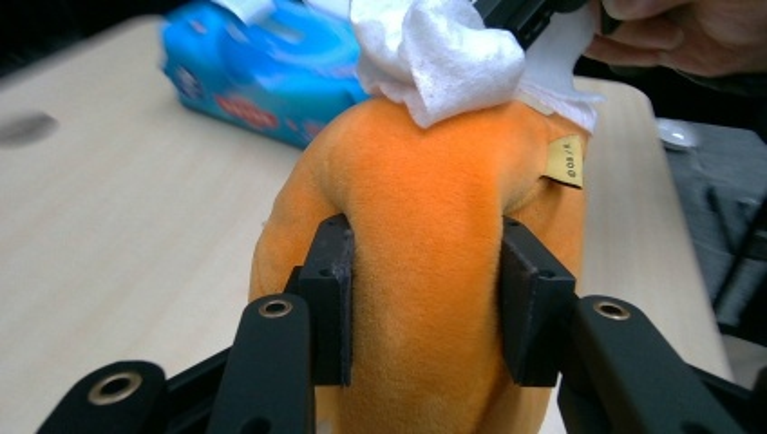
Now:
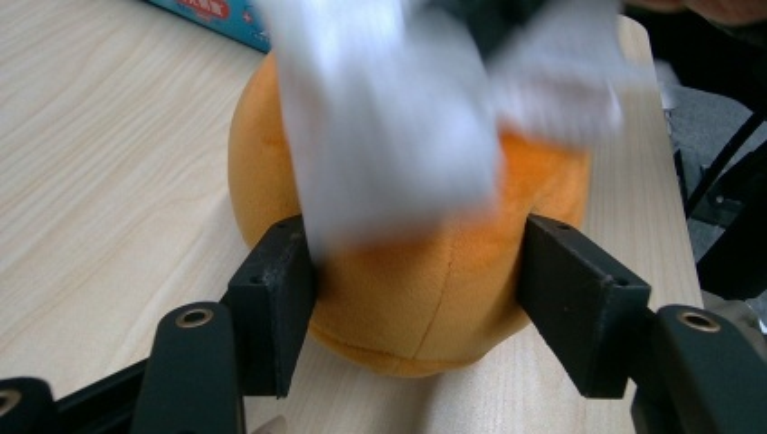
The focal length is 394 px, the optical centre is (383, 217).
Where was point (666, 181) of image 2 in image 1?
[681, 244]
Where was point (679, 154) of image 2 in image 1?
[712, 191]
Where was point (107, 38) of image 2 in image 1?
[179, 152]
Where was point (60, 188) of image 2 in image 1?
[151, 289]
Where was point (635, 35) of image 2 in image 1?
[638, 103]
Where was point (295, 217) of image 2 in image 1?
on the gripper
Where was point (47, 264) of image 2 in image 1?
[145, 357]
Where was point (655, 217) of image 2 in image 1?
[674, 281]
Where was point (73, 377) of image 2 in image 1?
out of view
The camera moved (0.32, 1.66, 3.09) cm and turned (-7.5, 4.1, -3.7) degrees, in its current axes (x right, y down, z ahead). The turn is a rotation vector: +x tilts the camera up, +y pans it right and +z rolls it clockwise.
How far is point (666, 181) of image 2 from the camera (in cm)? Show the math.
In image 1: (681, 244)
Lens distortion: small
With the camera's turn undone = (681, 244) rotated by (7.5, -4.1, 3.7) degrees = (637, 210)
Parallax in x = 637 − 666 = -29 px
Pixels from centre = 637 − 383 = 254 px
Depth = (focal length × move right − pixels from centre × move ahead) ÷ parallax = (394 × 0.32 − 254 × 3.09) ÷ (-29) = (126.08 − 784.86) ÷ (-29) = -658.78 ÷ (-29) = 22.7 cm
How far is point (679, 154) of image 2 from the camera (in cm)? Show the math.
In image 1: (712, 191)
Lens distortion: small
With the camera's turn undone = (712, 191) rotated by (7.5, -4.1, 3.7) degrees = (673, 161)
Parallax in y = 161 − 154 = 7 px, too small to triangulate
Depth by eye ≈ 129.6 cm
